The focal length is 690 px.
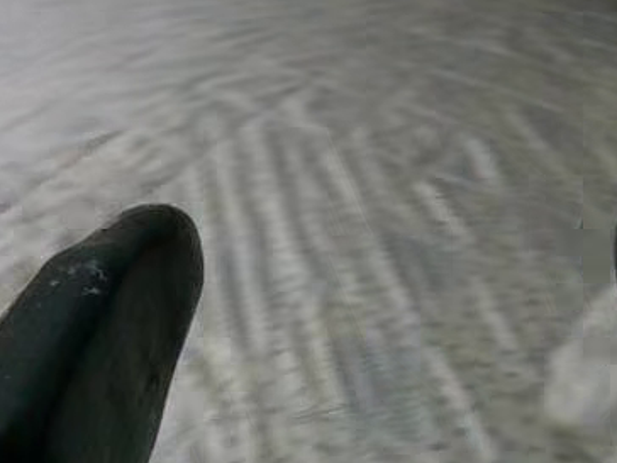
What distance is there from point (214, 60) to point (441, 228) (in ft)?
1.247

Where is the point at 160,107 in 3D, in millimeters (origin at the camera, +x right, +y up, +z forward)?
(-158, 133, 754)

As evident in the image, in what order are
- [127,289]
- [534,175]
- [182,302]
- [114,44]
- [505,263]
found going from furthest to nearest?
[114,44]
[534,175]
[505,263]
[182,302]
[127,289]

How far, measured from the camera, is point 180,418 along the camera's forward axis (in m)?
0.473

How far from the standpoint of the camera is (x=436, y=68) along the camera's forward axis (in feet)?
2.705

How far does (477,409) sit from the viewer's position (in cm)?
46.9

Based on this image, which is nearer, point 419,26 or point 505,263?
point 505,263

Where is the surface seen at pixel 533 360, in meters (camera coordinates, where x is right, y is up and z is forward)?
(0.165, -0.095, 0.499)

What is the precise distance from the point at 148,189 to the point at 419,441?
345mm

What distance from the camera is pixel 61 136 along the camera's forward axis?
71.6cm

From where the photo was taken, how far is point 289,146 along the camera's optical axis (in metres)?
0.700

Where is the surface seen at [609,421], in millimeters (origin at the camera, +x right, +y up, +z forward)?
(186, -118, 416)

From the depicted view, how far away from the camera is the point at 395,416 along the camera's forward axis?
467mm

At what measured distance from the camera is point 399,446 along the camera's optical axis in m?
0.451

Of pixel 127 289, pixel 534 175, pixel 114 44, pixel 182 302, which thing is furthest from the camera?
pixel 114 44

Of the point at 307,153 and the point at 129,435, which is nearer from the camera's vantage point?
the point at 129,435

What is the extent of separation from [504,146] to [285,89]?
9.99 inches

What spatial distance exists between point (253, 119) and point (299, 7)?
28.0 cm

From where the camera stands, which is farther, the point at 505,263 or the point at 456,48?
the point at 456,48

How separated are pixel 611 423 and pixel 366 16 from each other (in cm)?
66.4

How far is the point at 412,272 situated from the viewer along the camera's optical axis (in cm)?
56.7

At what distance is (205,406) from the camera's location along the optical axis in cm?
47.9

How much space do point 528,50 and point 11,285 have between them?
2.143ft
